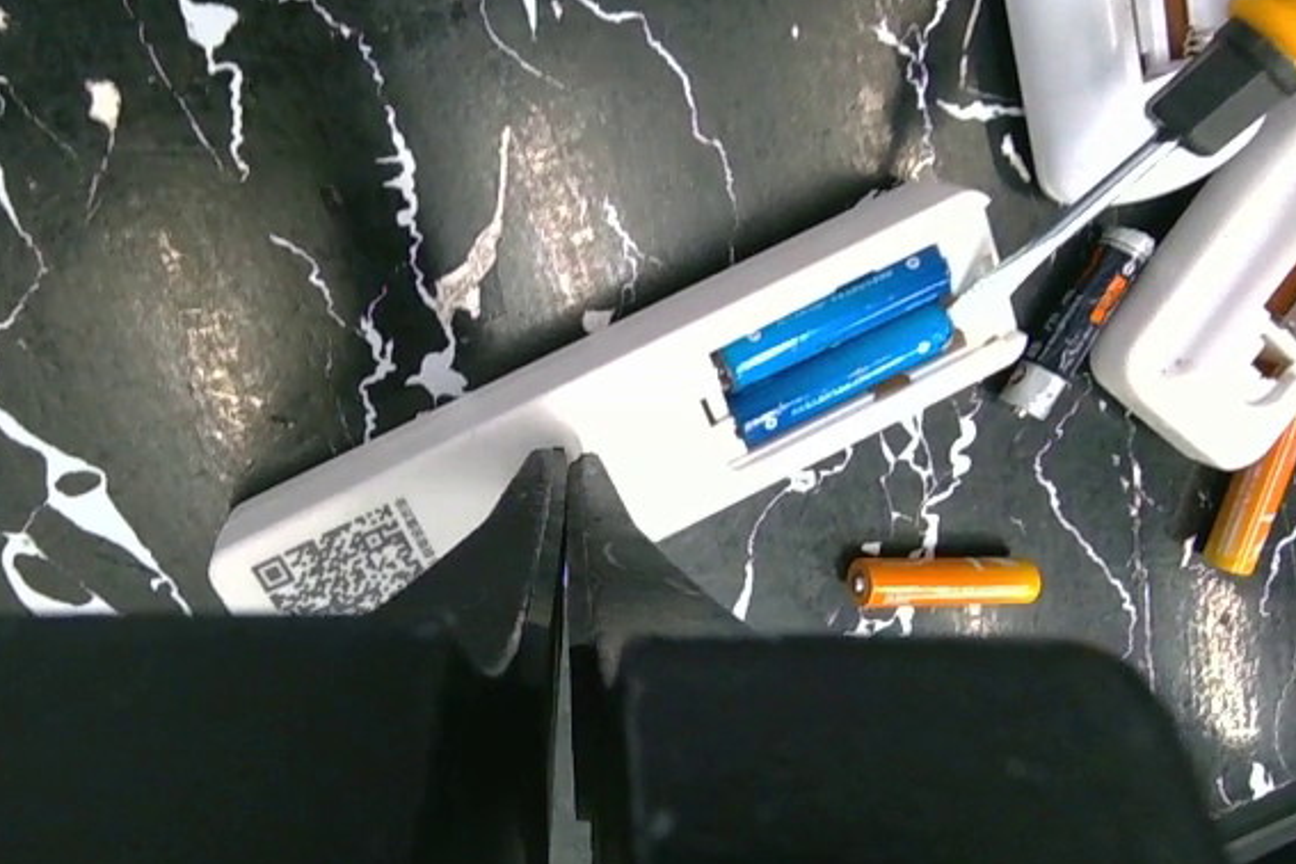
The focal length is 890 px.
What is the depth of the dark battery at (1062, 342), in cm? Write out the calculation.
Physical size: about 4.3 cm
Opposite edges: (1016, 410), (1139, 231)
Size in the image = sqrt((1139 - 1016)^2 + (410 - 231)^2) = 217 px
Distance from the camera = focal length * physical size / size in the image = 890 * 4.3 / 217 = 17.6 cm
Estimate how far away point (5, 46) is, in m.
0.136
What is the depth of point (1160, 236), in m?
0.190
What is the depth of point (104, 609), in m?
0.163
